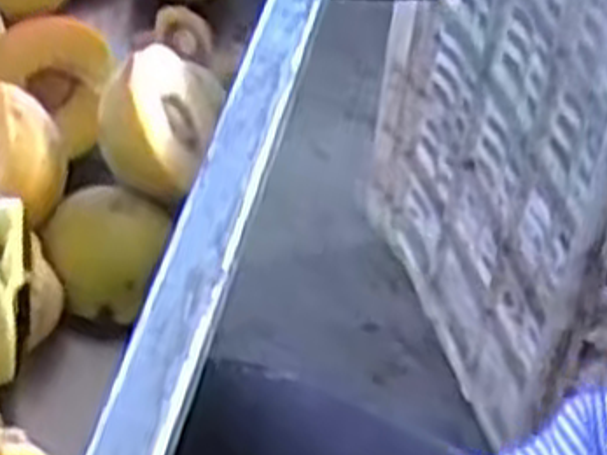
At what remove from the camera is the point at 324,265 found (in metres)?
1.101

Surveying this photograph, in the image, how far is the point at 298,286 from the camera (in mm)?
1104

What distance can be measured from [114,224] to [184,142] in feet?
0.153

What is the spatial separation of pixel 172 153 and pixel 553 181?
0.340 metres

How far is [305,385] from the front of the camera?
100.9cm

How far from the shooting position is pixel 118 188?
50.0 centimetres

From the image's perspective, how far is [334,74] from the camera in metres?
1.187

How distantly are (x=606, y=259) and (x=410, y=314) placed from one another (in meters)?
0.327

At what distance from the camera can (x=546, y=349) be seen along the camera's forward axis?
820mm

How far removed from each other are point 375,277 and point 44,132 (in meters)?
0.587

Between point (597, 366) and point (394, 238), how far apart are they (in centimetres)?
26.6

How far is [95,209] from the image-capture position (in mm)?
492

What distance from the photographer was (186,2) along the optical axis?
0.620 meters

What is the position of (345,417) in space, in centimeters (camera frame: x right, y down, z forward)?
(3.1, 14.3, 101.2)

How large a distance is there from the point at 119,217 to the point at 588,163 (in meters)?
0.332

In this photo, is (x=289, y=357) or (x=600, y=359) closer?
(x=600, y=359)

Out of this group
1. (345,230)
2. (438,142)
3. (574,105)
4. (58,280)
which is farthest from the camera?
(345,230)

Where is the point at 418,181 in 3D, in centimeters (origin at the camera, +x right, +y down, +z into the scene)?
(8.5, -3.5, 98.8)

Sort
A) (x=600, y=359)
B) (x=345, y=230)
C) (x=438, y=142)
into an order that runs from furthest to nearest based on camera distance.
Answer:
(x=345, y=230) → (x=438, y=142) → (x=600, y=359)

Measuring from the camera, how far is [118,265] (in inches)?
19.00

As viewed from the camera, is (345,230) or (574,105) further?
(345,230)

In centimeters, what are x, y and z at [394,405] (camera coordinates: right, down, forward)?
(6.9, 13.5, 102.9)

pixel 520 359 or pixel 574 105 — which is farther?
pixel 520 359
